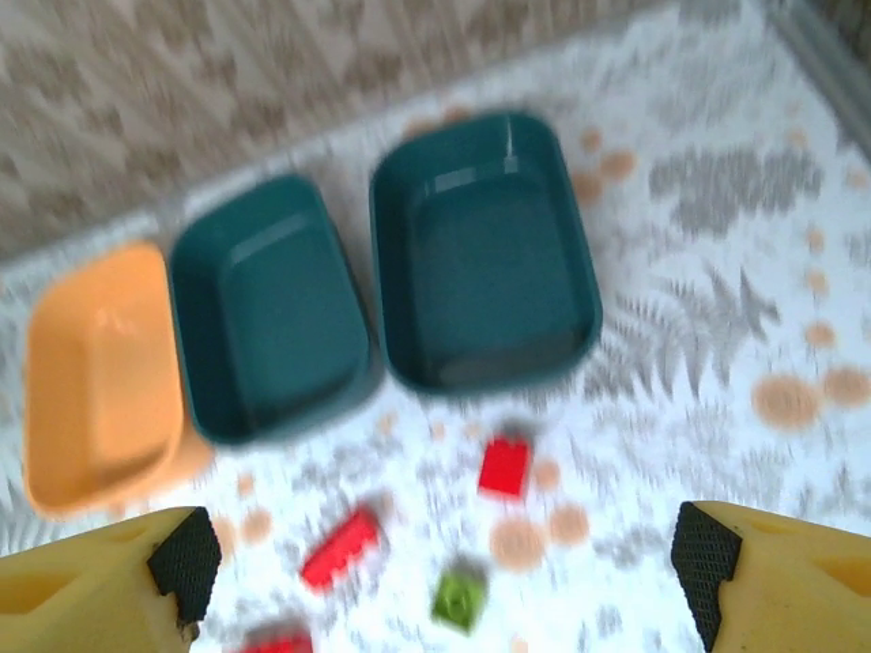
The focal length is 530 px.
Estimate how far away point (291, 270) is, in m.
0.531
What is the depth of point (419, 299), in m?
0.479
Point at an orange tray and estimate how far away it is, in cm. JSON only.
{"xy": [110, 438], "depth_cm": 52.2}
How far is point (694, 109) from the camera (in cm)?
47.3
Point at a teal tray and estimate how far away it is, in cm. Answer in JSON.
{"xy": [270, 323], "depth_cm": 51.6}
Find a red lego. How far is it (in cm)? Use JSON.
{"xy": [355, 536], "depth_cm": 39.2}
